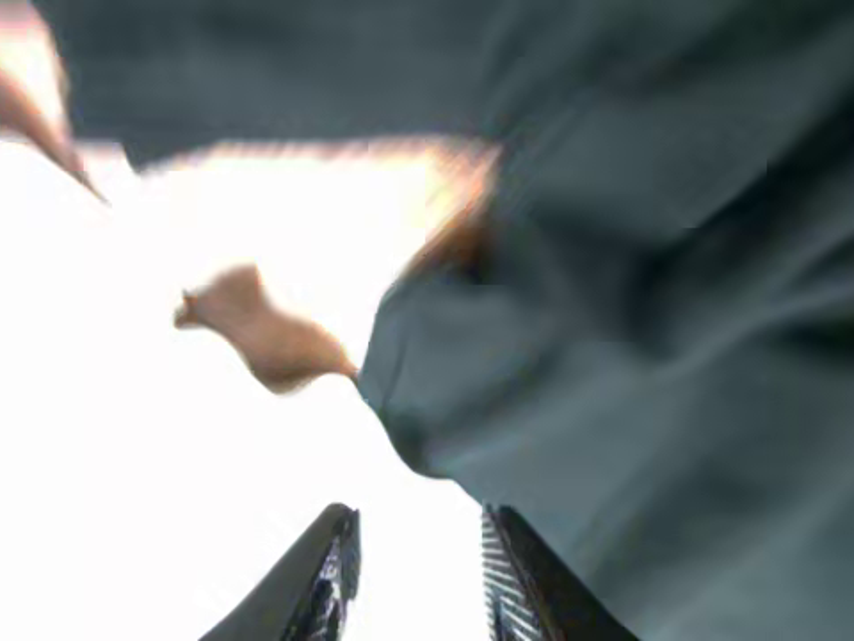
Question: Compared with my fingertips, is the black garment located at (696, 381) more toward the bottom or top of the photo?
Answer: The black garment located at (696, 381) is nearer the top of the photo than the fingertips.

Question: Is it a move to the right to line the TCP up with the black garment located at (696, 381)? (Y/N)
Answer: Y.

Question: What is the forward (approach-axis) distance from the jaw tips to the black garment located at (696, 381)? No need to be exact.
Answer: 54 mm ahead.

